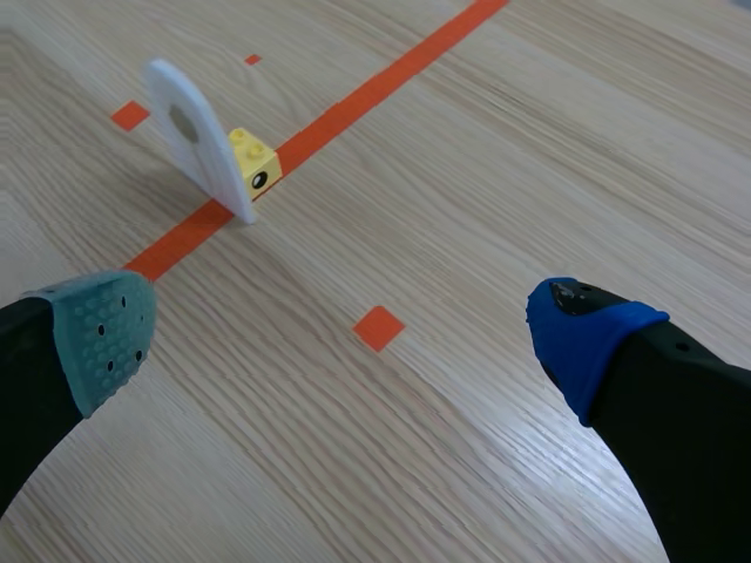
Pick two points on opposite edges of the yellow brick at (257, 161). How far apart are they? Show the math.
True size: about 3.4 cm
Edges: (247, 130), (267, 188)
Size in pixels = sqrt((267 - 247)^2 + (188 - 130)^2) = 61 px
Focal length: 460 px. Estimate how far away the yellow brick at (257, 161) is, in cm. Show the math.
Distance from the camera = focal length * true size / size in pixels = 460 * 3.4 / 61 = 25.6 cm
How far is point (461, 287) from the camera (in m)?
0.245
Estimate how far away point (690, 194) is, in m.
0.277
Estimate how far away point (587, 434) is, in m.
0.213
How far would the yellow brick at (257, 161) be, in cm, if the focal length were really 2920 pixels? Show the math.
Distance from the camera = focal length * true size / size in pixels = 2920 * 3.4 / 61 = 162.8 cm
